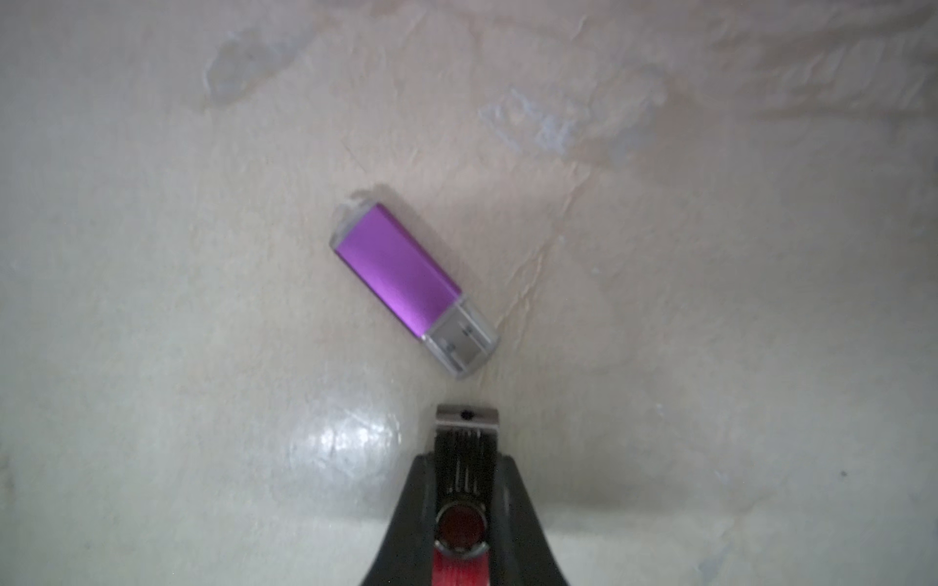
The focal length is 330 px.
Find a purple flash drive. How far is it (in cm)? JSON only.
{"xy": [373, 242], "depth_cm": 8.6}
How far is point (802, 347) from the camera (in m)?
0.093
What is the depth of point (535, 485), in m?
0.101
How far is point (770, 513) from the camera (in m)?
0.099
